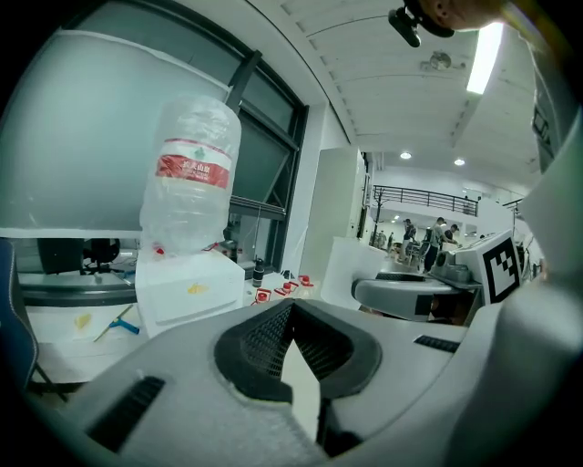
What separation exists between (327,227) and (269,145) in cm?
104.1

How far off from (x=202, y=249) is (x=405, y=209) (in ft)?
25.053

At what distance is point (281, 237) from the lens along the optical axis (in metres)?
1.557

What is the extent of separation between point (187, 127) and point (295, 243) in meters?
1.327

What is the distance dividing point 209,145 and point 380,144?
2861mm

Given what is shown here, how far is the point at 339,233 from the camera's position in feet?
4.001

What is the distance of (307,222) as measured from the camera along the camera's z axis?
4.616 feet

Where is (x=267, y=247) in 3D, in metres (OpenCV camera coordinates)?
(-0.310, 0.204, 1.665)

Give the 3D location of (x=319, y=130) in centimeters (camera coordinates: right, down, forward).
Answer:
(31.1, -116.7, 137.7)

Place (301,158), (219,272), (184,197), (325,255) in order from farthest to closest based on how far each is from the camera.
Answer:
(301,158)
(325,255)
(219,272)
(184,197)

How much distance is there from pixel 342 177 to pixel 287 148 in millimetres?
731

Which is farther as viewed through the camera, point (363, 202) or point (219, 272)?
point (363, 202)

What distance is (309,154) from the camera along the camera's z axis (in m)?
1.435

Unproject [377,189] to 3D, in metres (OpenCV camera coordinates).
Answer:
(4.235, -2.087, 6.061)

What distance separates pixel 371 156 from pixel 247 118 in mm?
6381

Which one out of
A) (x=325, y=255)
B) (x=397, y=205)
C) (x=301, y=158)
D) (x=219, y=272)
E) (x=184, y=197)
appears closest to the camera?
(x=184, y=197)

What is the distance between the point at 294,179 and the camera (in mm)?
1508

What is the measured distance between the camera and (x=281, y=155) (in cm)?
148.4

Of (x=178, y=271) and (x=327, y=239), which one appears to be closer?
(x=178, y=271)

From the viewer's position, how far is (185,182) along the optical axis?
0.270m

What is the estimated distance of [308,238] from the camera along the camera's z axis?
55.01 inches

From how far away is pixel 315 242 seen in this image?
1.352 metres

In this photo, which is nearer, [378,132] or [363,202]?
[363,202]
